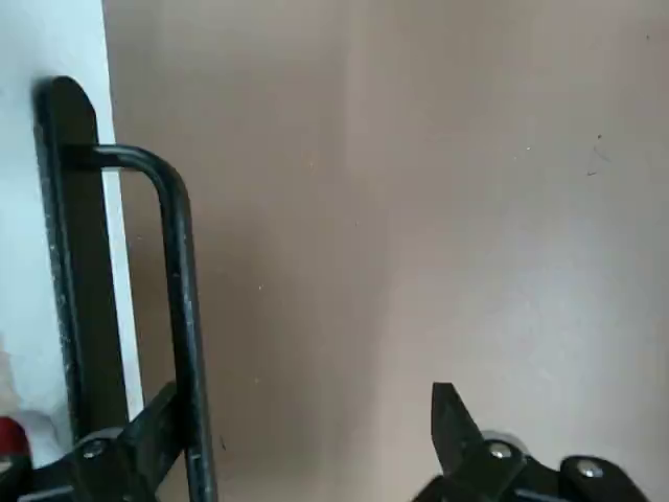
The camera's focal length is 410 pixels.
Side offset from my fingertips to the black bar handle at (77, 156)? Tell me briefly.
Answer: Estimate: 7.0 centimetres left.
Teleop check: in the wrist view, should I jog up or down to line up with the black bar handle at (77, 156), and how far? Tell me briefly.
Answer: Roughly 8.5 centimetres up.
Need depth of the black bar handle at (77, 156) from the camera. Answer in a sentence.
Answer: It's 12.2 centimetres away.
